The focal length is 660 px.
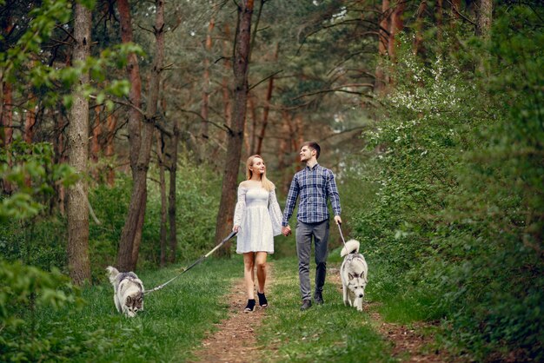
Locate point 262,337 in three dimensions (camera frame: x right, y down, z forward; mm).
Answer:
(-125, 1958, 8250)

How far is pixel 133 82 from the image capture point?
17641mm

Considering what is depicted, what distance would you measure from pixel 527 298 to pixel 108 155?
24.4 meters

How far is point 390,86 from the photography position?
15281 millimetres

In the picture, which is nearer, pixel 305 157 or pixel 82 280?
pixel 305 157

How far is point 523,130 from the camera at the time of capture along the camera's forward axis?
5.00 metres

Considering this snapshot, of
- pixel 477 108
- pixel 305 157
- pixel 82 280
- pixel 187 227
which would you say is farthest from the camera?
pixel 187 227

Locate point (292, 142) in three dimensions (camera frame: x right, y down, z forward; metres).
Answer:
(1.35, -2.56, 43.50)

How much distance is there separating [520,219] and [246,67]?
49.8 ft

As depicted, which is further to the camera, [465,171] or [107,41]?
[107,41]

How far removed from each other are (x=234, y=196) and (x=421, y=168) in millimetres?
12406

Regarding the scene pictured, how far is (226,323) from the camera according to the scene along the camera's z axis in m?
9.48

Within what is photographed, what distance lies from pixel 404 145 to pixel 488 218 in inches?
214

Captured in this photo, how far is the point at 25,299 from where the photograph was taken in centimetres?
619

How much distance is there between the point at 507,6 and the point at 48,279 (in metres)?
6.47

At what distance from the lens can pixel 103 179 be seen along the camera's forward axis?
20.8 metres

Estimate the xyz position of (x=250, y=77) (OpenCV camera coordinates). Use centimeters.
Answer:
(-114, -554, 3506)

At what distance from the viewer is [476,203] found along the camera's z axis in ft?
20.7

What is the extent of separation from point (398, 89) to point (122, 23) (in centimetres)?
748

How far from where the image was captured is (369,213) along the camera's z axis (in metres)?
11.1

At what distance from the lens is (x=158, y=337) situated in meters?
7.63

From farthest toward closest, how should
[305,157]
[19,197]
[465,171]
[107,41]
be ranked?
[107,41]
[305,157]
[465,171]
[19,197]

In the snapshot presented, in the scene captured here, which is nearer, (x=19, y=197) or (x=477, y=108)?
(x=19, y=197)
